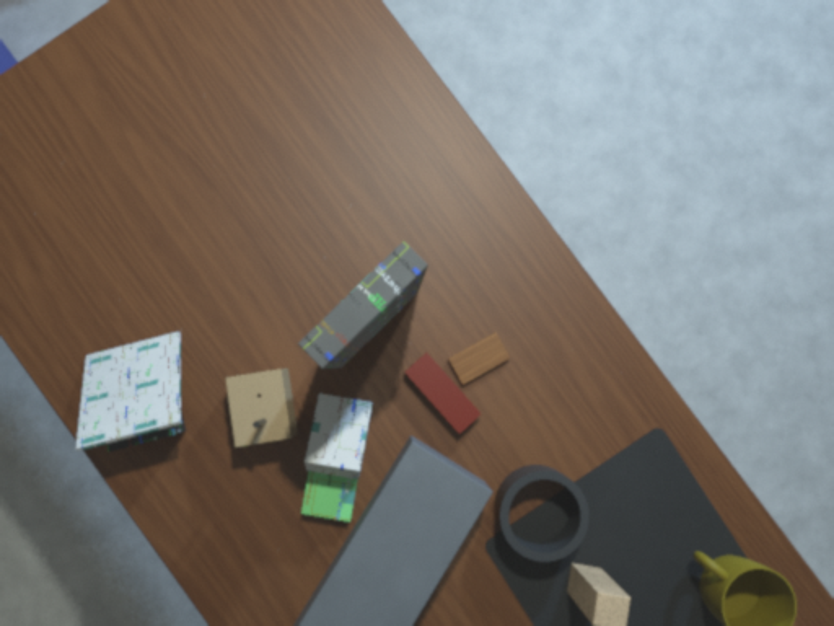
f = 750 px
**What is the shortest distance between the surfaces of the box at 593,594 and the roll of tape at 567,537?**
1.0 inches

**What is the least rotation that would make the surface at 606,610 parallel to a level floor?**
0 deg

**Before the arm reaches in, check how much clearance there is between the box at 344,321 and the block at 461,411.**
2.1 inches

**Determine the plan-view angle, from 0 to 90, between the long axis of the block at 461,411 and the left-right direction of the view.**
48 deg

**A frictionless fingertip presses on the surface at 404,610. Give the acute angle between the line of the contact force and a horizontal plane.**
90 deg

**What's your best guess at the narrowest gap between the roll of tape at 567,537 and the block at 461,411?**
2.8 inches

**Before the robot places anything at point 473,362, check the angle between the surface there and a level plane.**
0 deg

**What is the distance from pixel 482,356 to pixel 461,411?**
2.6 inches

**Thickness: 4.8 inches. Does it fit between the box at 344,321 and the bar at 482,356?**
no

